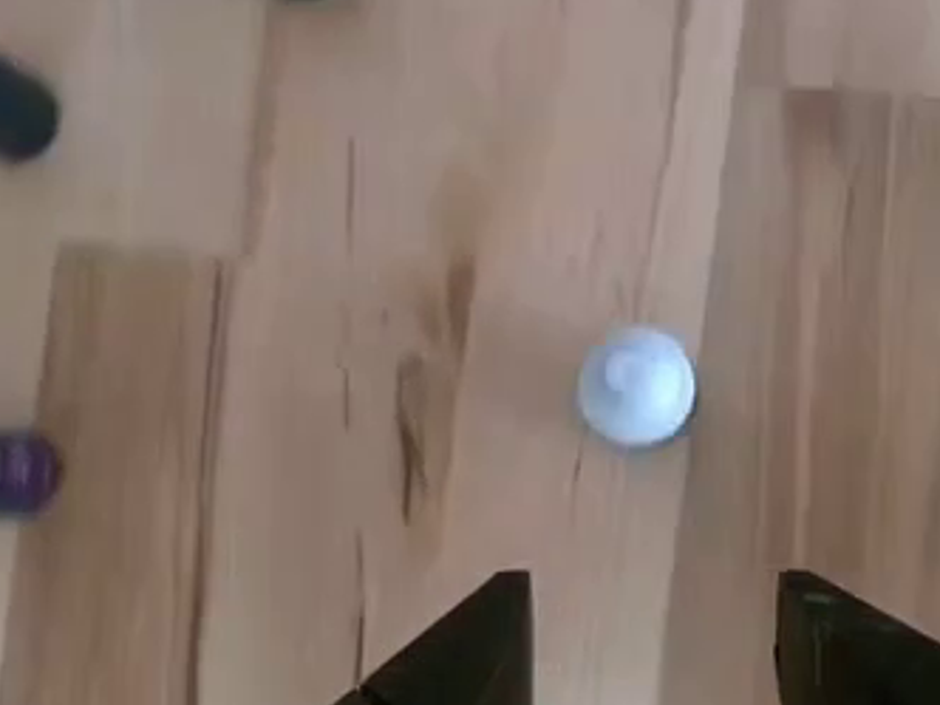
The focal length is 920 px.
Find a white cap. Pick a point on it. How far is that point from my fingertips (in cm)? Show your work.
Where the fingertips would meet: pixel (655, 607), depth ~ 10.9 cm
White cap: pixel (638, 389), depth ~ 13.5 cm
Forward = object depth - fingertip depth = 13.5 - 10.9 = 2.6 cm
Right of the fingertips ~ 0.0 cm
Down from the fingertips ~ -2.8 cm
Straight-line distance = sqrt(forward**2 + right**2 + down**2) = sqrt(2.6**2 + 0.0**2 + (-2.8)**2) = 3.8 cm
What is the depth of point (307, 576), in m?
0.176
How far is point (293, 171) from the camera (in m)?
0.180
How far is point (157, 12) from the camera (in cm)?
18.5
